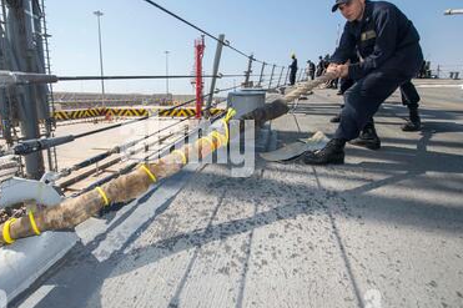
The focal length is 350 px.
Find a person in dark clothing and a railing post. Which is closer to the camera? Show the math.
Person in dark clothing: at (373, 69), depth ≈ 256.1 cm
Railing post: at (215, 74), depth ≈ 428.6 cm
Compare the depths: 256.1 < 428.6
Closer: person in dark clothing
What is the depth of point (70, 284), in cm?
150.1
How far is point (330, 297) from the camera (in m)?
1.417
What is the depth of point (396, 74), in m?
2.542
